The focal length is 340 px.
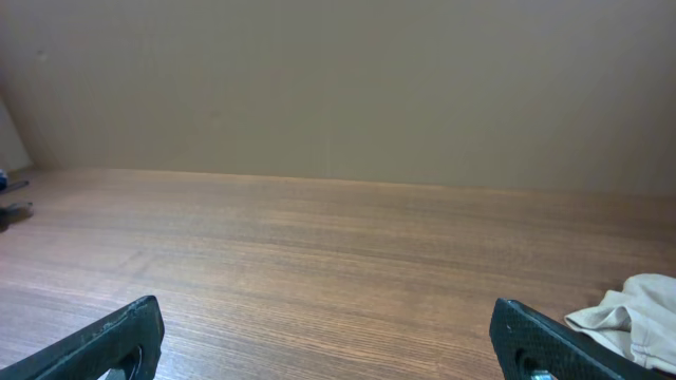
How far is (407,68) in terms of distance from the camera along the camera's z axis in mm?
546

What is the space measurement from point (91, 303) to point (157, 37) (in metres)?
0.49

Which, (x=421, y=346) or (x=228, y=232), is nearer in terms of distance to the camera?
(x=421, y=346)

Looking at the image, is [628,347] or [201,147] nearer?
[628,347]

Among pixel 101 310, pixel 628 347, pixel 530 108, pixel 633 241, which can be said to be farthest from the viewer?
pixel 530 108

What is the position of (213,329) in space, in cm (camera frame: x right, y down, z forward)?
(-12.1, 14.1, 34.0)

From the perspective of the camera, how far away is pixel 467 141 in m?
0.57

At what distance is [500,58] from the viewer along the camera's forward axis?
1.659 feet

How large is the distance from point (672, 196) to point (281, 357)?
622mm

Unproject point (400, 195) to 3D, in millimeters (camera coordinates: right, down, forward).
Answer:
(113, 12, 585)

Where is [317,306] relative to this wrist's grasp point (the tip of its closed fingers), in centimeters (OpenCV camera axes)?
(-1.8, 8.9, 26.5)

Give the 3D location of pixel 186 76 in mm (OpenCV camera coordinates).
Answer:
(-288, -218, 661)

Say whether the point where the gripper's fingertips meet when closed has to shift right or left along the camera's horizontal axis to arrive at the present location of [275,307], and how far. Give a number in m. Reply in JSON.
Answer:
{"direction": "left", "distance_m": 0.063}

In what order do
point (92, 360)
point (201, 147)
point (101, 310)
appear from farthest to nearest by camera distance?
point (201, 147) → point (101, 310) → point (92, 360)

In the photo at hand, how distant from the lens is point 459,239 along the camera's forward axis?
1.496 ft

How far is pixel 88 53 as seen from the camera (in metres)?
0.70

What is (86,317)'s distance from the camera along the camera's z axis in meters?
0.37

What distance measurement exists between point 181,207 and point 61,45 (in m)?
0.47

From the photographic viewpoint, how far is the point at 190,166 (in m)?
0.75

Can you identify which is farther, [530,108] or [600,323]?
[530,108]

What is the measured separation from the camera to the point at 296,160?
2.212ft

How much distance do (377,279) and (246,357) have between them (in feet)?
0.53

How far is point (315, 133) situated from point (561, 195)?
1.404ft

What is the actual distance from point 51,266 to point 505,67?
0.70 metres

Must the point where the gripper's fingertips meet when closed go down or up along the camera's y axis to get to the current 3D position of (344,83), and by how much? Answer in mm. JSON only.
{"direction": "up", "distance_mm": 214}

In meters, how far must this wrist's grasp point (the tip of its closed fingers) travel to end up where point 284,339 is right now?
0.26

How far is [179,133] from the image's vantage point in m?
0.72
